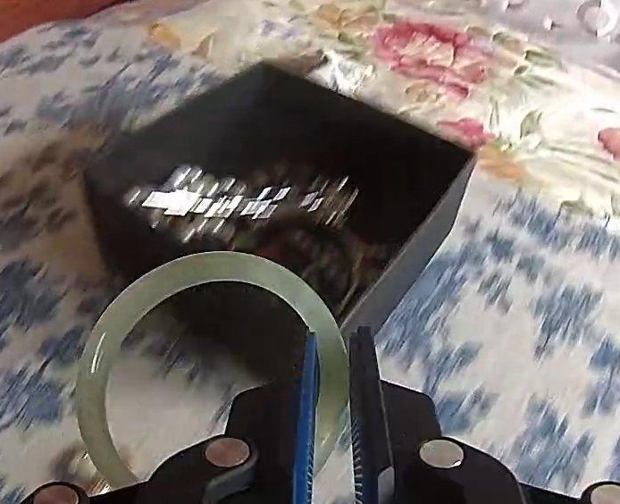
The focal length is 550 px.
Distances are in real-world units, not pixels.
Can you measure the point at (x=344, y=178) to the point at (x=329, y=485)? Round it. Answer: 15 cm
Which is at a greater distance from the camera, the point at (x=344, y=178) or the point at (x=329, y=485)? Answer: The point at (x=344, y=178) is the farther one.
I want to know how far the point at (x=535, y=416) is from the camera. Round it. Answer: Approximately 21 cm.
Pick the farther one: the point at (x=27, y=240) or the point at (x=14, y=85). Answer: The more distant is the point at (x=14, y=85).
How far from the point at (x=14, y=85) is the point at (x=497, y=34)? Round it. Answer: About 112 cm.
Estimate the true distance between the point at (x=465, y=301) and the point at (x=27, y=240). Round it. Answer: About 22 cm.
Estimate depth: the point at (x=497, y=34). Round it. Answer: The point at (x=497, y=34) sits about 117 cm away.
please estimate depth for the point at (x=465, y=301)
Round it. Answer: Approximately 26 cm.
